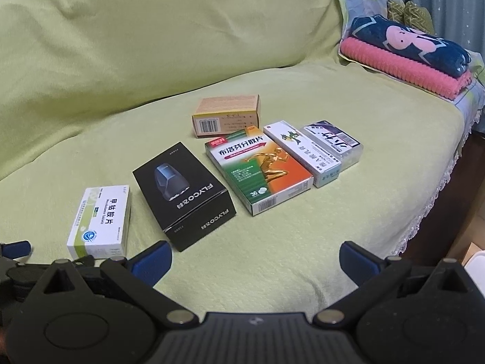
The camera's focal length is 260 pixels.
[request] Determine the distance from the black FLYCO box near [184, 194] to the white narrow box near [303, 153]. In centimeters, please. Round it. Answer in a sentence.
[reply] The Euclidean distance from the black FLYCO box near [184, 194] to the white narrow box near [303, 153] measures 16 centimeters.
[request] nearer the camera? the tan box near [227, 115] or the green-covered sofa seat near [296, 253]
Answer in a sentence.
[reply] Comparing the tan box near [227, 115] and the green-covered sofa seat near [296, 253], the smaller distance from the camera belongs to the green-covered sofa seat.
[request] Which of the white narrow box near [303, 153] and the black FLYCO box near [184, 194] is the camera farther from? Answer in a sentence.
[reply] Measured from the camera, the farther of the white narrow box near [303, 153] and the black FLYCO box near [184, 194] is the white narrow box.
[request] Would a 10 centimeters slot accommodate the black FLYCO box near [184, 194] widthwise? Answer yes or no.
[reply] yes
